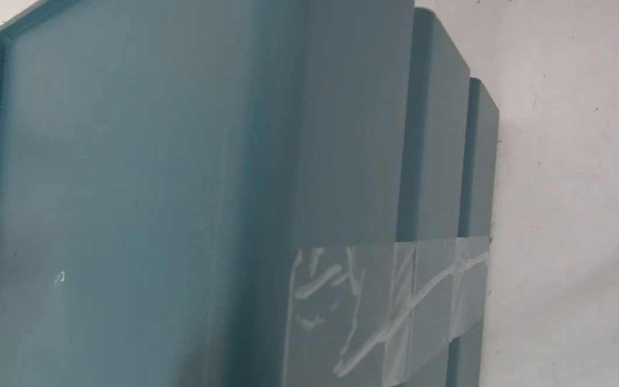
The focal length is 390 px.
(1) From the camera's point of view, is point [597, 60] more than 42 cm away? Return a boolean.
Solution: false
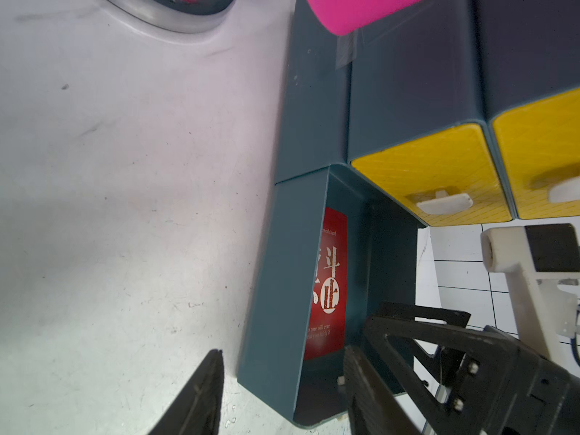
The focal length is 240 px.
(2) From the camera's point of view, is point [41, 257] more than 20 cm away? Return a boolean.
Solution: false
